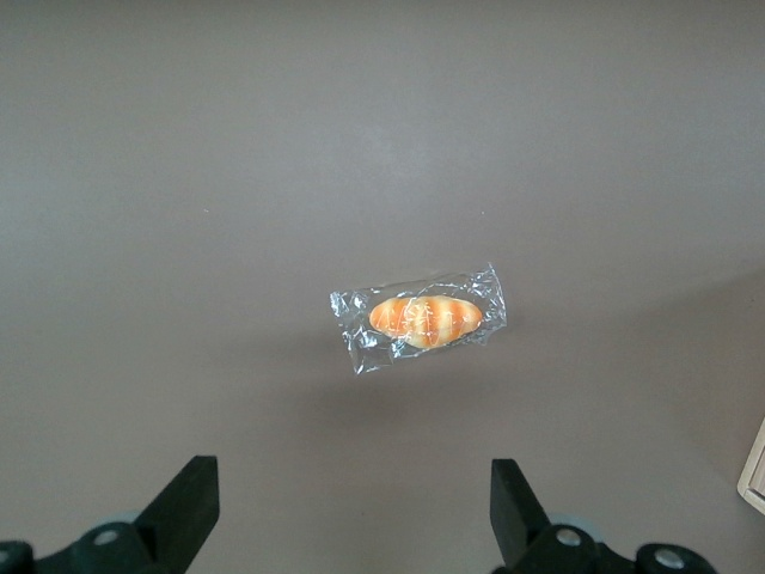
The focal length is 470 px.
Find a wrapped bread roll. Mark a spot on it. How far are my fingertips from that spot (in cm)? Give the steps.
Where the fingertips would meet: pixel (351, 441), depth ≈ 16.3 cm
Wrapped bread roll: pixel (424, 319), depth ≈ 52.7 cm
Ahead = object depth - fingertip depth = 52.7 - 16.3 = 36.4 cm
Right of the fingertips ≈ 5.6 cm
Down from the fingertips ≈ -2.2 cm
Total distance = sqrt(ahead^2 + right^2 + down^2) = sqrt(36.4^2 + 5.6^2 + (-2.2)^2) = 36.9 cm
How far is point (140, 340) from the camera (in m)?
0.572
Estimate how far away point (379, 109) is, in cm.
53.0
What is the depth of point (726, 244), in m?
0.553
